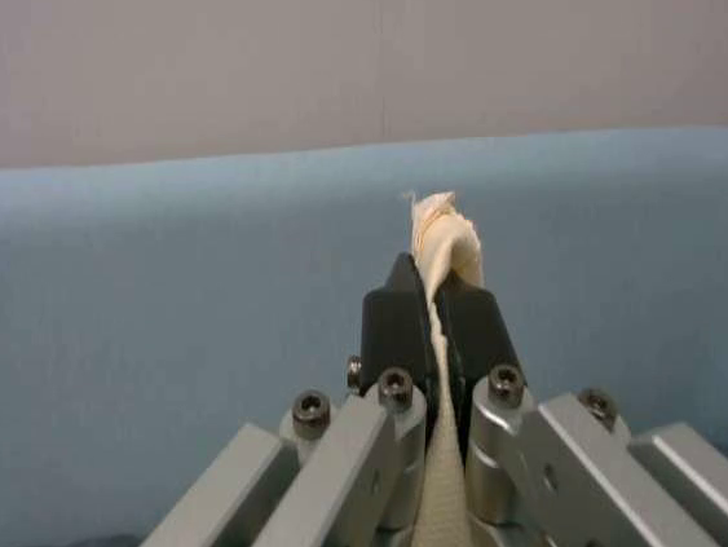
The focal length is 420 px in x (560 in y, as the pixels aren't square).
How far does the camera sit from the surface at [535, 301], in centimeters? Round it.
Somewhere near 53 cm.
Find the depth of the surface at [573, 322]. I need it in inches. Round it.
It's roughly 22 in from the lens.
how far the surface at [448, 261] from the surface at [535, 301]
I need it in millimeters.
That's roughly 451 mm.
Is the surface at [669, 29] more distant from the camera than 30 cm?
yes
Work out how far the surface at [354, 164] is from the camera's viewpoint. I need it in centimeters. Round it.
Roughly 50 cm.
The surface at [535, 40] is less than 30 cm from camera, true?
no
